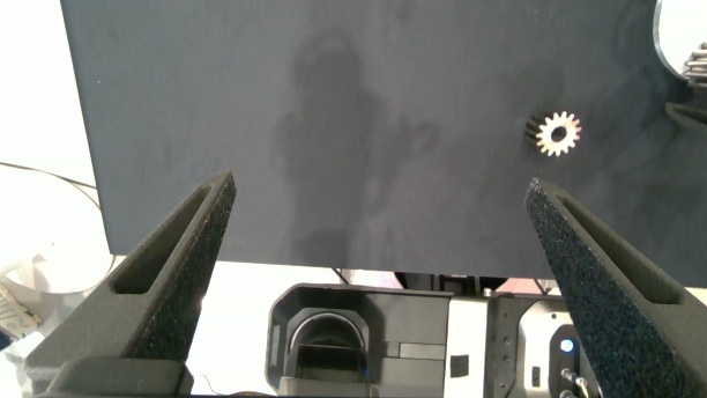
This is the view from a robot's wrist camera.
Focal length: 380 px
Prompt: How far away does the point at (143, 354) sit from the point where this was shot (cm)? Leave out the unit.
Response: 7

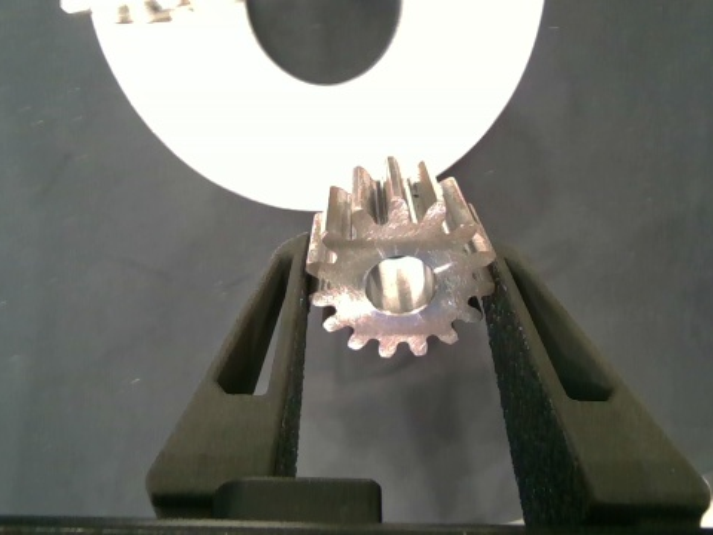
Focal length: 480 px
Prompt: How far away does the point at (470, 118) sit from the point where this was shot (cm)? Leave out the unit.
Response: 17

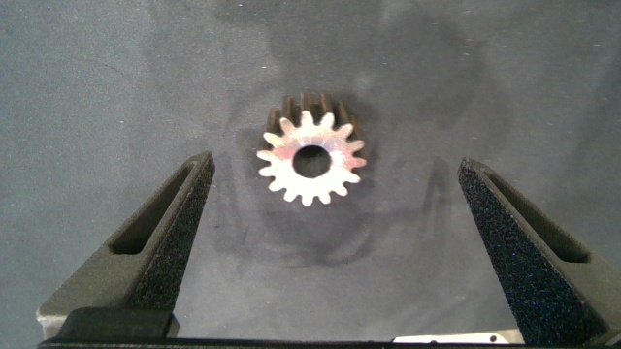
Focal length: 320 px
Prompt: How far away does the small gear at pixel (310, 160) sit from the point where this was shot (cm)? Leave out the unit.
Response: 13

